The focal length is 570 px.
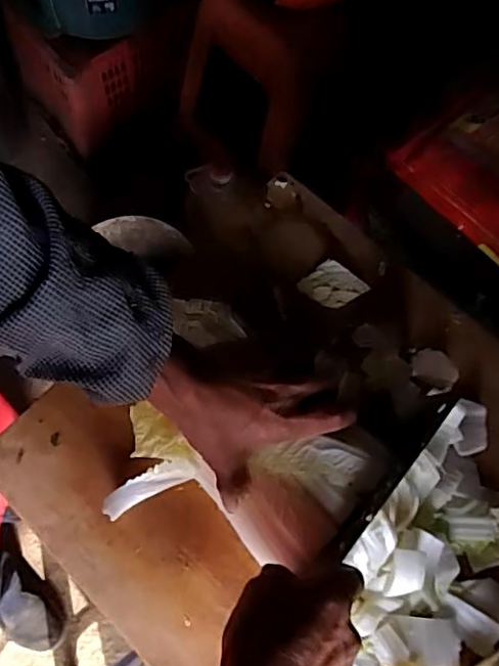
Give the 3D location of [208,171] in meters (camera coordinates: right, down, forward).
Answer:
(-0.087, -0.322, 1.109)

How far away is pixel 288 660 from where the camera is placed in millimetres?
329

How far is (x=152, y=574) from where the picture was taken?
0.450 metres

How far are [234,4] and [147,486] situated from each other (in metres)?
0.939

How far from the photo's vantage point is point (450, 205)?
60.5cm

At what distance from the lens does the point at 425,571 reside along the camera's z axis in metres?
0.450

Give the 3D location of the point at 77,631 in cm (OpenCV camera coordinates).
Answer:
(-35.4, 59.5, 116.1)

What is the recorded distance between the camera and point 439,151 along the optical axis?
23.79 inches

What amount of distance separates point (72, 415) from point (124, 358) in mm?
162

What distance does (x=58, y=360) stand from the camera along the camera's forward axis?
0.339 metres

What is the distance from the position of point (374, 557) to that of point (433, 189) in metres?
0.364

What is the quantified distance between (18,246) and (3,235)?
0.011 meters

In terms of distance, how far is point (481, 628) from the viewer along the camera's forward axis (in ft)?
1.515

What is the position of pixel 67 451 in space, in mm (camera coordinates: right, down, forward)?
(-152, 97, 466)

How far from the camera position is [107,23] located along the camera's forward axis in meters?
1.120

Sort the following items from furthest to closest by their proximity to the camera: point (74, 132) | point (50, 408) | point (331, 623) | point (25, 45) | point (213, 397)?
point (74, 132)
point (25, 45)
point (50, 408)
point (213, 397)
point (331, 623)

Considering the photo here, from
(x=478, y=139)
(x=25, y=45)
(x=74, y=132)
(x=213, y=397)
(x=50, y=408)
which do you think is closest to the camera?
(x=213, y=397)

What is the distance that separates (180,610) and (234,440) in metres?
0.146

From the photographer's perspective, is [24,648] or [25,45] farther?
[25,45]

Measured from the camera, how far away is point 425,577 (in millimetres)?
453

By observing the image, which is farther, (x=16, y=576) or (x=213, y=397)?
(x=16, y=576)

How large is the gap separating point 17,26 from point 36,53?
90 millimetres

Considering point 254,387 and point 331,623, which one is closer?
point 331,623
